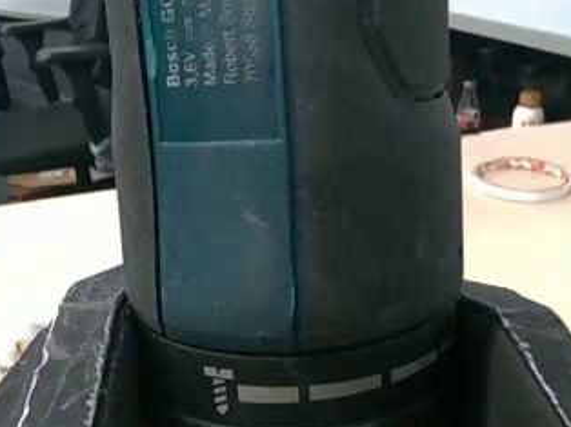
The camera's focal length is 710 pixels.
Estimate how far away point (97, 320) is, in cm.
7.5
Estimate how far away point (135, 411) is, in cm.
7.7
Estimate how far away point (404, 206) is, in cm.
7.1
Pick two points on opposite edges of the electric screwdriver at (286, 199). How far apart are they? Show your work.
Physical size ≈ 3.6 cm
Edge pixels: (120, 208), (459, 191)
Apparent size = √((459 - 120)² + (208 - 191)²) = 339 px
